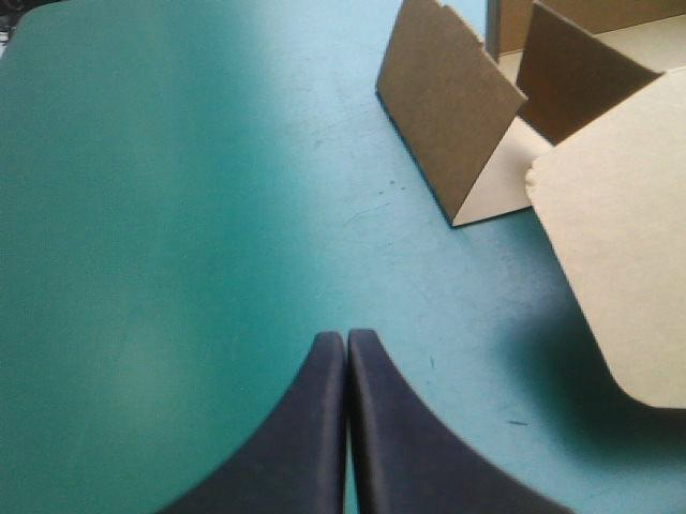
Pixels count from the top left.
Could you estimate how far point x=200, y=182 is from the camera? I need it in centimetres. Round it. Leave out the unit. 37
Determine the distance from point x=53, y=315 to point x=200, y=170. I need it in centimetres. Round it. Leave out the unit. 13
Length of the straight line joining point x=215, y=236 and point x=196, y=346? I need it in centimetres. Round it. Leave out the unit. 8
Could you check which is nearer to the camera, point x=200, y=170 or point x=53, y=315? point x=53, y=315
